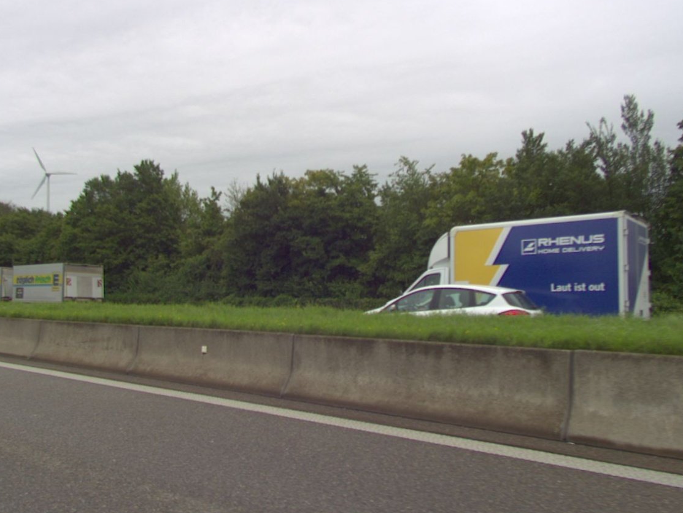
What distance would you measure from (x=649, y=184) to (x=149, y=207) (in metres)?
47.9

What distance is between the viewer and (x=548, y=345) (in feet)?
20.5

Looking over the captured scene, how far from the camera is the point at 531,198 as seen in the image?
124 ft

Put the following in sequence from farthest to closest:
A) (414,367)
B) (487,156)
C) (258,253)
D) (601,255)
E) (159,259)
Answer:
(159,259), (258,253), (487,156), (601,255), (414,367)

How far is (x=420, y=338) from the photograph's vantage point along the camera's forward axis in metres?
7.17

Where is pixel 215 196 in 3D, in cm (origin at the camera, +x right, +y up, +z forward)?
(-1308, 607, 6265)

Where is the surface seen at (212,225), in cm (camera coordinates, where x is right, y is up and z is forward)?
(-1346, 308, 6267)

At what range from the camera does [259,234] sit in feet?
162

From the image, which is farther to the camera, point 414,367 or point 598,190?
point 598,190

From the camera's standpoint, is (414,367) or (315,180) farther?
(315,180)

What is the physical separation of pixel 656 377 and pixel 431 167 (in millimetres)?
39881

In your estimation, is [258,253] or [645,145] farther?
[258,253]

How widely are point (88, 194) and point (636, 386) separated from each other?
73.4m

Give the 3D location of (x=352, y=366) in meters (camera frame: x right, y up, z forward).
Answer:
(0.12, -1.29, 7.38)

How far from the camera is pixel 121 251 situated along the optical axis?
6368cm

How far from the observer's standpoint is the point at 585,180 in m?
36.8

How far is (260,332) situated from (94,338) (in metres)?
4.20

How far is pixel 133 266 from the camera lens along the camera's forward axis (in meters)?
63.0

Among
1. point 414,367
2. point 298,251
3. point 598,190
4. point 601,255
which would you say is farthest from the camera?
point 298,251

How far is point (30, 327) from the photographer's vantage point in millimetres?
12393

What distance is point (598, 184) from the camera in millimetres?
35949

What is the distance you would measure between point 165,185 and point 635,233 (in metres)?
61.0

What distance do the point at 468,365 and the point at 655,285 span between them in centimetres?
844
